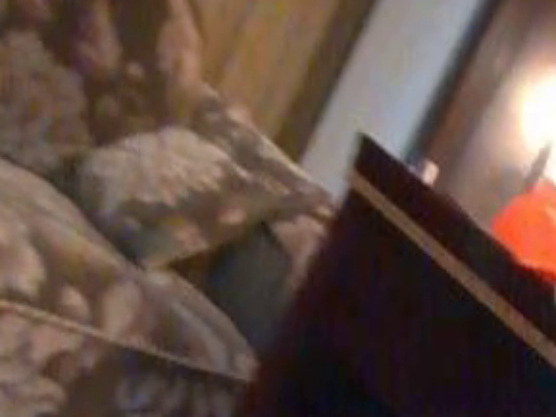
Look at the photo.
Prompt: Report the depth value at point (x=401, y=52). [metres] Reply in plain English.
Response: 2.95 meters from the camera.

Prompt: what depth is point (x=422, y=218) at
[metres] Reply in plain English.
Response: The depth is 0.65 meters.

Prompt: Can you see whether point (x=276, y=181) or point (x=331, y=50) is farther from the camera? Reply in plain English.
Response: That's point (x=331, y=50).

Prompt: need distance point (x=276, y=181) to point (x=401, y=52)
[metres] Reply in plain English.
Response: Looks like 1.60 meters.

Prompt: Can you tell how far point (x=124, y=185) is from the camera, in metres? Reply in plain English.
Response: About 1.37 meters.

Prompt: Guess how far point (x=293, y=237) is from the lens. [metres] Reply in plain English.
Response: It's about 1.39 meters away.

Prompt: How distant is point (x=312, y=300) from point (x=124, y=185), in metres? Reply in plain English.
Response: Looks like 0.75 meters.

Prompt: what depth is point (x=312, y=300) at
[metres] Reply in plain English.
Response: Estimated at 0.71 meters.

